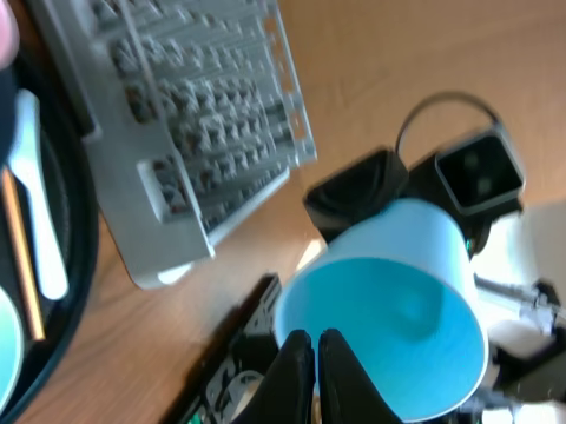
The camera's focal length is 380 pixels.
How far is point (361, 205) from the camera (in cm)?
19.1
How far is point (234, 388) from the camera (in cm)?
51.1
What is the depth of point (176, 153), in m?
0.354
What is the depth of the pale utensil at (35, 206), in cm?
31.5
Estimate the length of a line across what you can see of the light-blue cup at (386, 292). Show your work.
Real size: about 6.3 cm
Edge pixels: (323, 254), (487, 354)
Size in the image = sqrt((487 - 323)^2 + (354 - 254)^2) = 192 px
